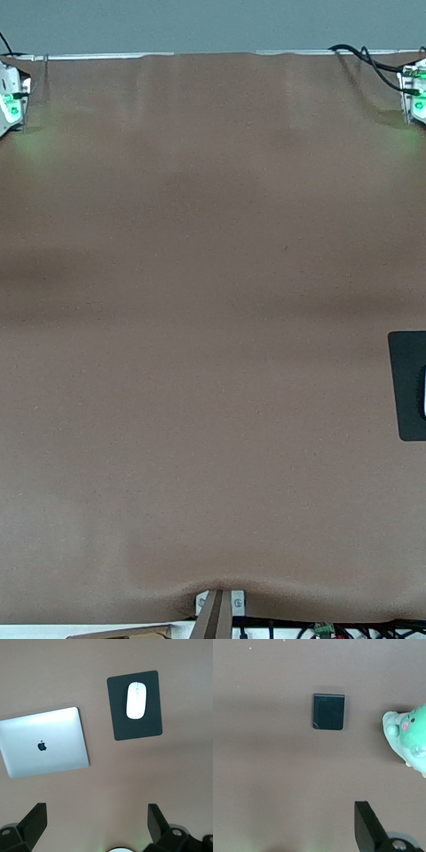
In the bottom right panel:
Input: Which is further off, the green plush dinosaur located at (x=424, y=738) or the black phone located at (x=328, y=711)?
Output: The black phone.
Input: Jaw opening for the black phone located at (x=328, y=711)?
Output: 0.072 m.
